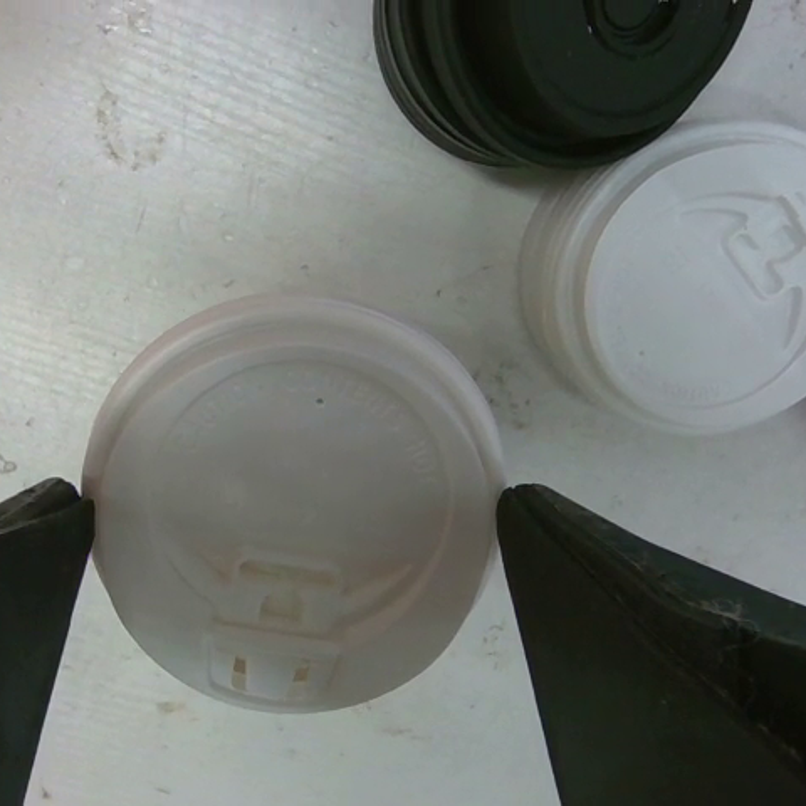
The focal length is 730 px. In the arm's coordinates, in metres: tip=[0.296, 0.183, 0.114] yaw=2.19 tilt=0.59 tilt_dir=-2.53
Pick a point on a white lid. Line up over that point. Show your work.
White lid: at (293, 465)
Where the gripper would land: (290, 491)
Offset right in the picture ≈ 0.001 m
Offset up in the picture ≈ 0.008 m
Picture right, in the arm's axes = (cos(yaw), sin(yaw)) = (cos(2.19), sin(2.19)) = (-0.580, 0.814)
Picture up, in the arm's axes = (-sin(yaw), cos(yaw)) = (-0.814, -0.580)
Move = offset right × picture right + offset up × picture up = 0.001 × (-0.580, 0.814) + 0.008 × (-0.814, -0.580) = (-0.007, -0.004) m
Target = tip + move = (0.296, 0.183) + (-0.007, -0.004) = (0.289, 0.179) m
Length of the move = √((-0.007)² + (-0.004)²) = 0.008 m
Lined up before the move (within 0.02 m)? 0.008 < 0.02, so yes
